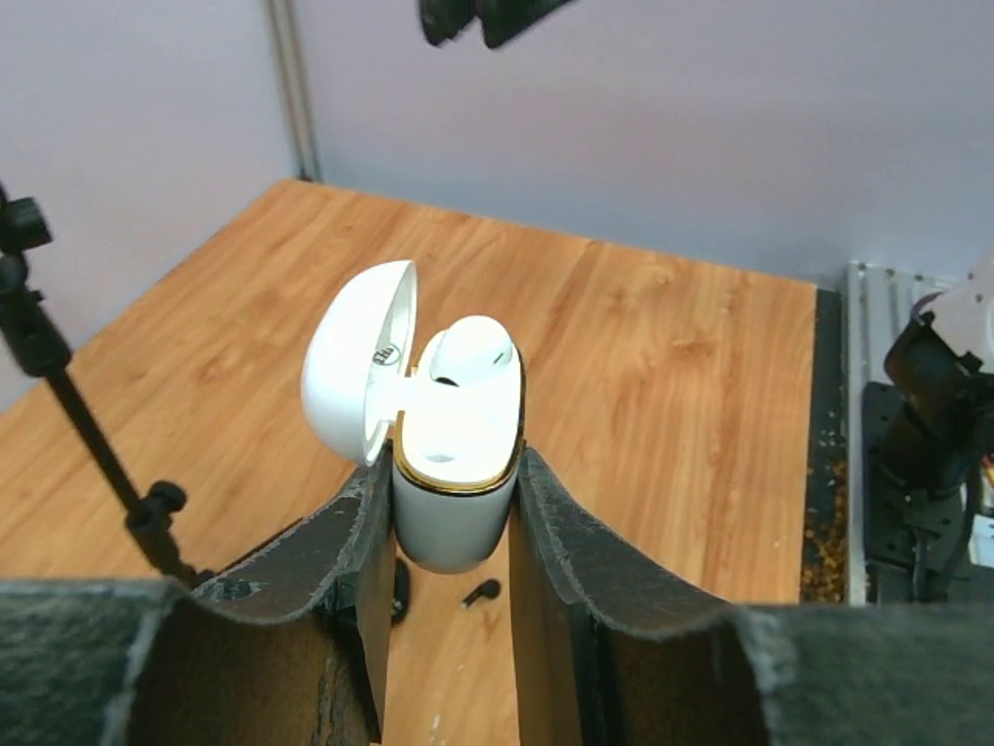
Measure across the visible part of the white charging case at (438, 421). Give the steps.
True span ≈ 5.0 cm
Endpoints: (340, 291), (507, 512)
Span in pixels = √((507 − 340)² + (512 − 291)²) = 277 px
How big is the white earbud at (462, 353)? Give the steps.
True span ≈ 1.8 cm
Endpoints: (429, 369), (508, 333)
Span in pixels = √((508 − 429)² + (369 − 333)²) = 87 px
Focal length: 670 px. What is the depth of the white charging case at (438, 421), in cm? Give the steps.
Depth = focal length × true span ÷ span in pixels = 670 × 5.0 ÷ 277 = 12.1 cm
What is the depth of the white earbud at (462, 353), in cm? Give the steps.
Depth = focal length × true span ÷ span in pixels = 670 × 1.8 ÷ 87 = 13.9 cm
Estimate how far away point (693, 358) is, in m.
0.67
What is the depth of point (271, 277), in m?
0.78
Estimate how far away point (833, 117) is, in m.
0.69
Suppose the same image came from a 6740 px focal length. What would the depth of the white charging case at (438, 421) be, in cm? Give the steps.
Depth = focal length × true span ÷ span in pixels = 6740 × 5.0 ÷ 277 = 121.7 cm
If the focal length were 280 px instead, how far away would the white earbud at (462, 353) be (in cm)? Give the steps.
Depth = focal length × true span ÷ span in pixels = 280 × 1.8 ÷ 87 = 5.8 cm
